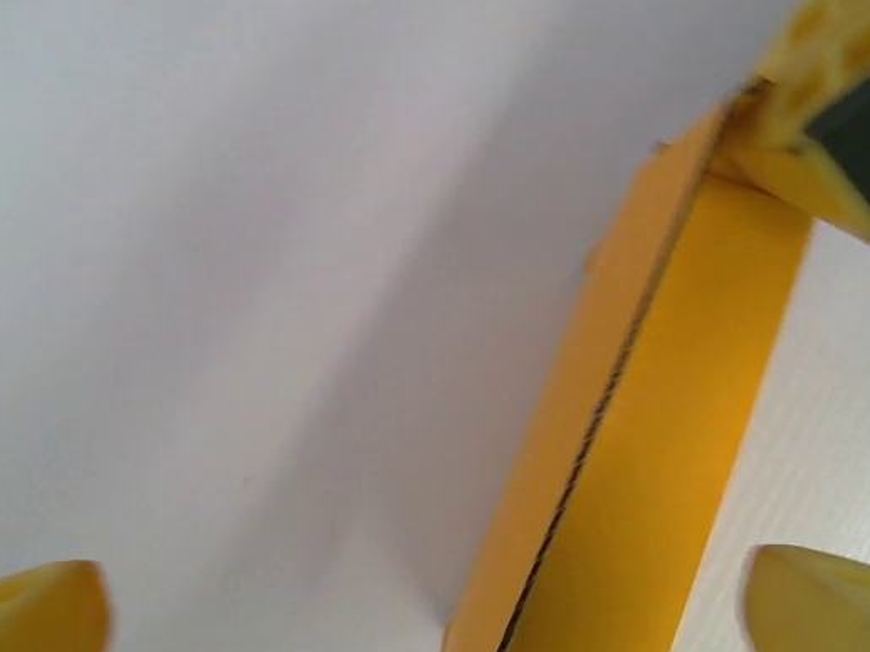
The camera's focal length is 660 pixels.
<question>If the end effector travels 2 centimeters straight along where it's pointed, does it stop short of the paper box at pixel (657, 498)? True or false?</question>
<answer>True</answer>
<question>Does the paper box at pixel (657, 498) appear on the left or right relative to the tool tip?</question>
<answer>right</answer>
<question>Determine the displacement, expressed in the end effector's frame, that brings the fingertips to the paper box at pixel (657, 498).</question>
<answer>Right: 5.9 centimeters; down: 2.9 centimeters; forward: 5.7 centimeters</answer>
